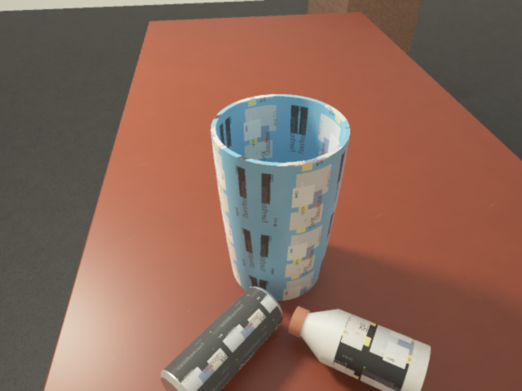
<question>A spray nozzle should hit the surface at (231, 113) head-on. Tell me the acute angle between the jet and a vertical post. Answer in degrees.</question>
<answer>89</answer>
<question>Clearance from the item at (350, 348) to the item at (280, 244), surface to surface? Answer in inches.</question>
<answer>1.2</answer>
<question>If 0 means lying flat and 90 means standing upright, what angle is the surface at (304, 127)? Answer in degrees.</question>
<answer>89</answer>
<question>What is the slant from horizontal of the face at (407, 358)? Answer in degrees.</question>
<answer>14</answer>
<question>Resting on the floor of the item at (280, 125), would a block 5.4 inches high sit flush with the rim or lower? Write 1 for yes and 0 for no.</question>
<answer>1</answer>
